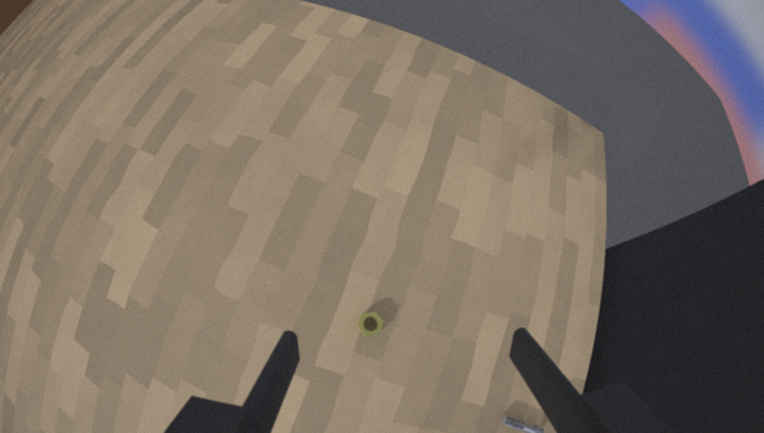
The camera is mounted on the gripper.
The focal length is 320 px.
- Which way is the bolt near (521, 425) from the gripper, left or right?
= right
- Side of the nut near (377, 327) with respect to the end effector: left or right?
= left
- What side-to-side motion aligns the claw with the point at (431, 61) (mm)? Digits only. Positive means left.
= -46
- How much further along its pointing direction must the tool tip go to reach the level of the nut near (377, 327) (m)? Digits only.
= 0.10
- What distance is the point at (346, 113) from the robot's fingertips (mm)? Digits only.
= 225
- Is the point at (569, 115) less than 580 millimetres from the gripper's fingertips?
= Yep.
